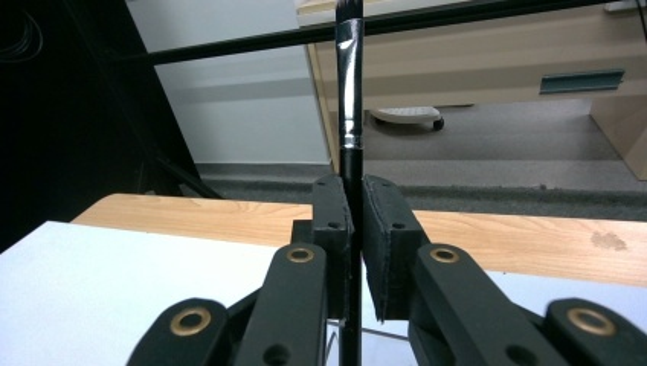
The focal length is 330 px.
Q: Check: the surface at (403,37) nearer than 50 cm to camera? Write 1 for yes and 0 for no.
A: 0
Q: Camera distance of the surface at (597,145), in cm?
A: 142 cm
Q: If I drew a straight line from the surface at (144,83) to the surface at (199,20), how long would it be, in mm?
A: 330 mm
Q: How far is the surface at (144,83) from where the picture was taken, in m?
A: 1.31 m
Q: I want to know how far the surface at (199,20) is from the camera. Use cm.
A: 130 cm
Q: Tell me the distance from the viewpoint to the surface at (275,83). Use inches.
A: 55 in
